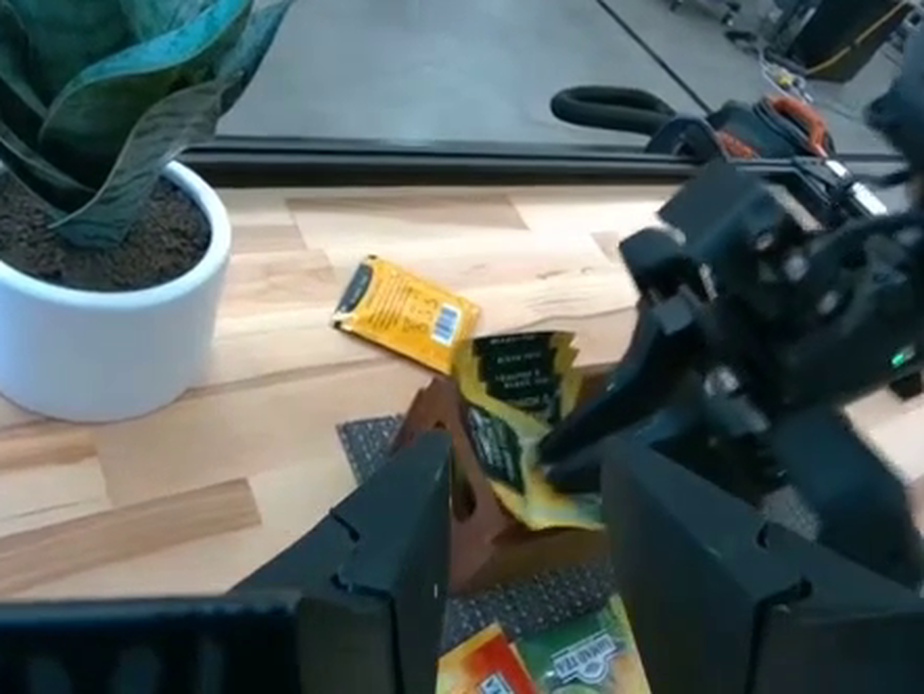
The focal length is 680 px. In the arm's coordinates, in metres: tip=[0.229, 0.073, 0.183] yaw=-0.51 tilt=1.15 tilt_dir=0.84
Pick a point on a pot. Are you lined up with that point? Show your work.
Pot: pixel (93, 306)
Going straight down, the gripper lands: below the image
Gap right in the image ~ -0.096 m
Gap up in the image ~ 0.106 m
Image right, in the arm's axes = (cos(yaw), sin(yaw)) = (cos(-0.51), sin(-0.51)) = (0.873, -0.488)
Image up, in the arm's axes = (-sin(yaw), cos(yaw)) = (0.488, 0.873)
Move = gap right * image right + gap up * image up = -0.096 * (0.873, -0.488) + 0.106 * (0.488, 0.873) = (-0.032, 0.139) m
Goal = tip + move = (0.229, 0.073) + (-0.032, 0.139) = (0.197, 0.212) m
Distance to move = sqrt((-0.032)**2 + 0.139**2) = 0.143 m
Lined up (within 0.02 m)? 0.143 >= 0.02, so no
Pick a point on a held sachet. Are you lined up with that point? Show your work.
Held sachet: pixel (523, 433)
Going straight down, the gripper lands: below the image
Gap right in the image ~ 0.074 m
Gap up in the image ~ 0.109 m
Image right, in the arm's axes = (cos(yaw), sin(yaw)) = (cos(-0.51), sin(-0.51)) = (0.873, -0.488)
Image up, in the arm's axes = (-sin(yaw), cos(yaw)) = (0.488, 0.873)
Move = gap right * image right + gap up * image up = 0.074 * (0.873, -0.488) + 0.109 * (0.488, 0.873) = (0.118, 0.059) m
Goal = tip + move = (0.229, 0.073) + (0.118, 0.059) = (0.347, 0.132) m
Distance to move = sqrt(0.118**2 + 0.059**2) = 0.132 m
Lined up (within 0.02 m)? 0.132 >= 0.02, so no
